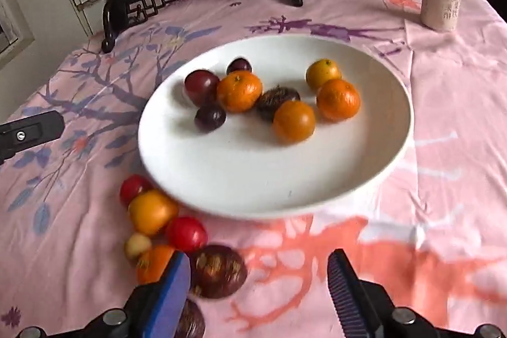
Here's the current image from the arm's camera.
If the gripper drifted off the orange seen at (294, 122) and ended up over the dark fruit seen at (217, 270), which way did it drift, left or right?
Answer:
left
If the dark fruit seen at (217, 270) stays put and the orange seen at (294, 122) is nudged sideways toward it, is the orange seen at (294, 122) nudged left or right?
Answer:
left
